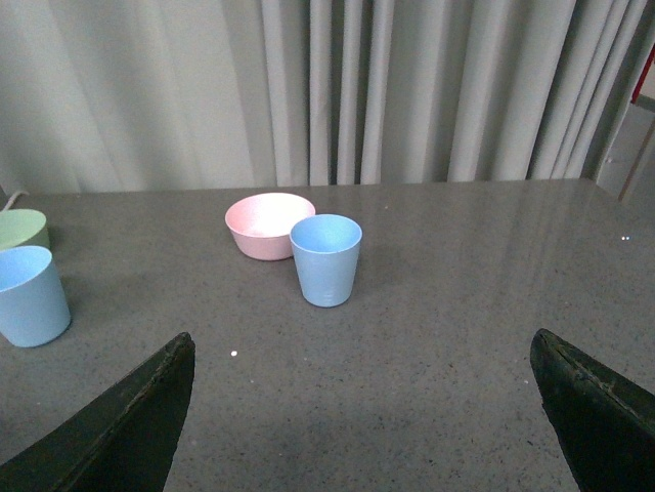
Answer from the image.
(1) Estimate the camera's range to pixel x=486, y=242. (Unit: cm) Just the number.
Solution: 55.5
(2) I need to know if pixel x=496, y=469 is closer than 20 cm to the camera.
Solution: no
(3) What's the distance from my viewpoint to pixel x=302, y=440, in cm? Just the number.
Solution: 31.9
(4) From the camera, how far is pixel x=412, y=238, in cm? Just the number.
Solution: 56.4
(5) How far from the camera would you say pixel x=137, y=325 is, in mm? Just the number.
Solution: 427
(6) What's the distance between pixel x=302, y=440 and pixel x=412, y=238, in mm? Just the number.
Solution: 326
